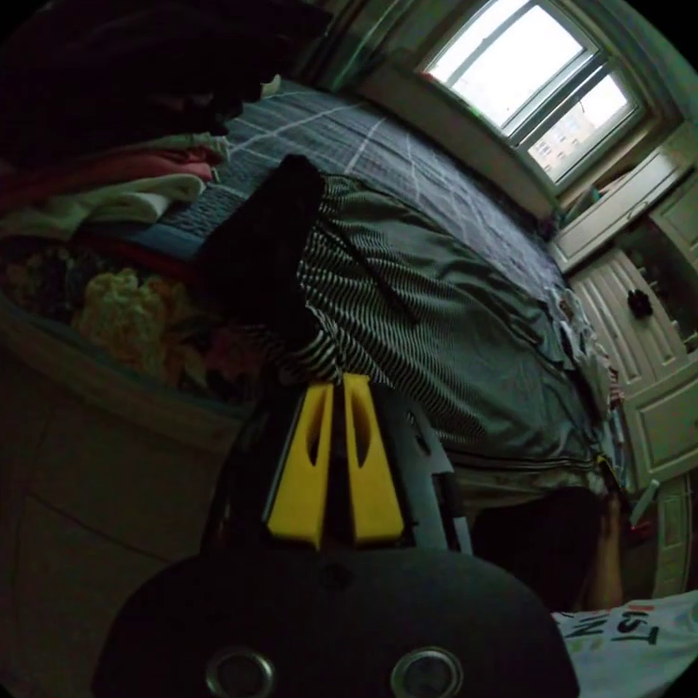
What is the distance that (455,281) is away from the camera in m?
0.61

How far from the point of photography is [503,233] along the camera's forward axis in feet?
4.82

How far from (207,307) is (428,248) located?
0.54 metres

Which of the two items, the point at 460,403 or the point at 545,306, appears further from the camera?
the point at 545,306

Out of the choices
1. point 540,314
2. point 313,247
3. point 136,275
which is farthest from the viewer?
point 540,314

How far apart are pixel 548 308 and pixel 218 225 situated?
1478 mm

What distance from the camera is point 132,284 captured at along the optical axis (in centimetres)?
23.8

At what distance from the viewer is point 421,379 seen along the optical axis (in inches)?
14.60

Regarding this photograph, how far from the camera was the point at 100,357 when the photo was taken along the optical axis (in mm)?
226

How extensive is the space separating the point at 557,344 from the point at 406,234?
0.93 m

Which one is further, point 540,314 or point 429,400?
point 540,314

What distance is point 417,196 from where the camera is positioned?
0.81 meters

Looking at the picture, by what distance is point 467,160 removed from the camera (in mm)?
2128

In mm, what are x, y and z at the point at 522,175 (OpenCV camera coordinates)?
(1794, -1832, 2083)

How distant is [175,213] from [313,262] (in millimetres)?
208

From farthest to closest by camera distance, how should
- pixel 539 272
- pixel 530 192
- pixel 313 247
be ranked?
1. pixel 530 192
2. pixel 539 272
3. pixel 313 247

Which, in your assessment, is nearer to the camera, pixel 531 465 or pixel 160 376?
pixel 160 376

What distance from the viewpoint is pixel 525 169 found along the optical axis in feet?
6.68

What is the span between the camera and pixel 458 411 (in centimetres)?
39.8

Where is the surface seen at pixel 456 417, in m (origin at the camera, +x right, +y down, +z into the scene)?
(0.173, 0.107, 0.395)

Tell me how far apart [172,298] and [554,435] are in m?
0.87

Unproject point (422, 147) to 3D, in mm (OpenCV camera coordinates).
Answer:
(564, -1537, 1654)

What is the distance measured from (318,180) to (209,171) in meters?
0.21
